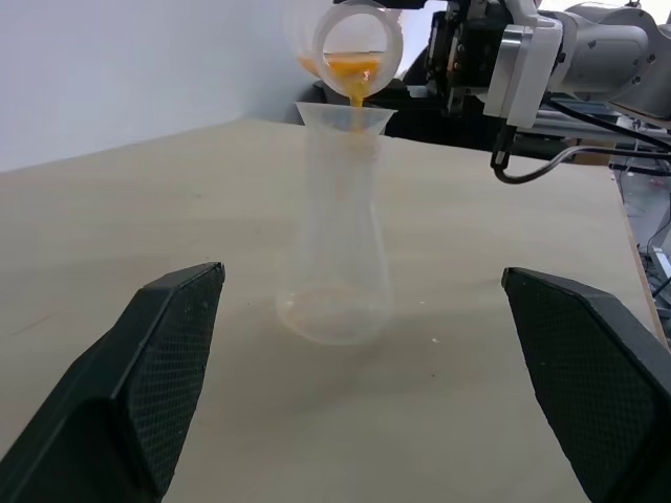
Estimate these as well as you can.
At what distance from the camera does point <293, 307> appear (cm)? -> 30.8 cm.
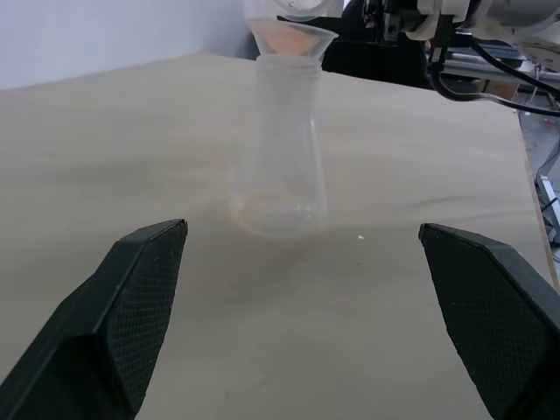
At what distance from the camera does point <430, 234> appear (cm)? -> 9.8 cm.
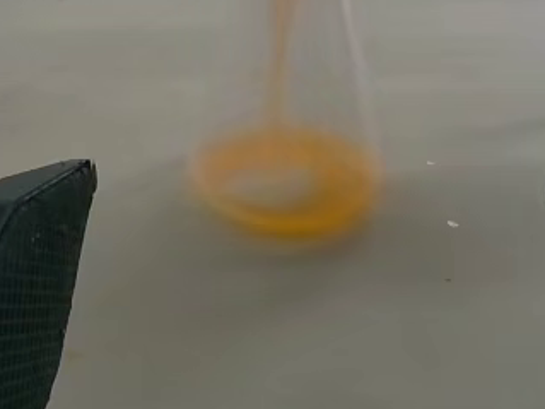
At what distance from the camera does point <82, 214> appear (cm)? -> 9.9 cm.
